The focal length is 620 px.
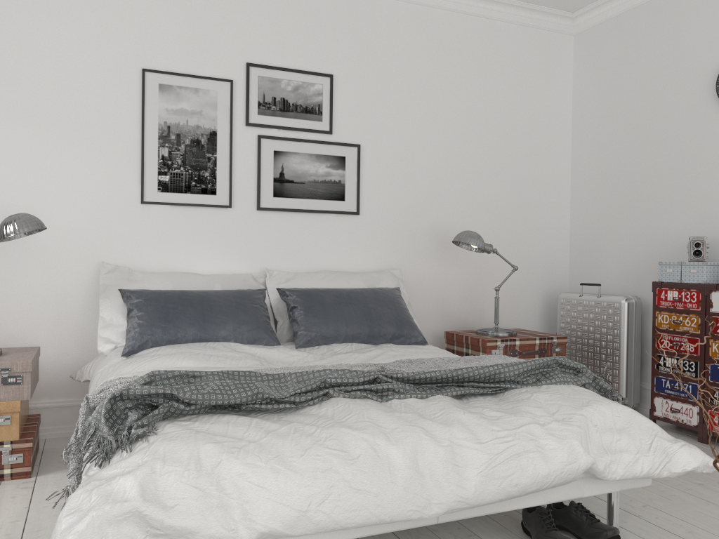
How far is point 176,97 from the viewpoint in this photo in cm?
382

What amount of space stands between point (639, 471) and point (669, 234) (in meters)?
2.52

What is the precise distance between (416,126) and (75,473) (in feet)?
10.5

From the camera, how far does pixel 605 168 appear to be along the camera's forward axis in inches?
186

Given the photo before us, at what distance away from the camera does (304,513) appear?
1705mm

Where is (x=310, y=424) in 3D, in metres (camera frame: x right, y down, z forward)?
(-0.16, 0.50, 2.01)

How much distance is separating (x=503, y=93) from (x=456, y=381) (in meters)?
3.00

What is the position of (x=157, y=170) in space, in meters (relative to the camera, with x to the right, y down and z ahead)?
(-1.23, -0.60, 3.78)

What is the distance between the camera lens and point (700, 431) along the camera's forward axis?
365 centimetres

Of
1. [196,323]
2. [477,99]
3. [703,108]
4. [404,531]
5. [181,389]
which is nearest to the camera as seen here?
[181,389]

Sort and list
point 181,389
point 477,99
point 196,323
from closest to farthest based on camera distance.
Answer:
point 181,389 < point 196,323 < point 477,99

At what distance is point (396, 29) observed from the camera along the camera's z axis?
174 inches

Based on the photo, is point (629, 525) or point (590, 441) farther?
point (629, 525)

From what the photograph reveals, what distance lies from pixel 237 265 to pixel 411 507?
247cm

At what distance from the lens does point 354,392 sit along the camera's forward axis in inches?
90.2

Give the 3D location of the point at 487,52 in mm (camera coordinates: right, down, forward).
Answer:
(972, -1643, 4723)

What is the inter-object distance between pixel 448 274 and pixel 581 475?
2560mm

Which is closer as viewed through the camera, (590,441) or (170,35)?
(590,441)

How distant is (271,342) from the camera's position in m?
3.37

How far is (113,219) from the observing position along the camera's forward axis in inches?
145

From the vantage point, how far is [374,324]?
3626 mm

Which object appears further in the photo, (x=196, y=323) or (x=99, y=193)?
(x=99, y=193)

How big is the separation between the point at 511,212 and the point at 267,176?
6.39 ft
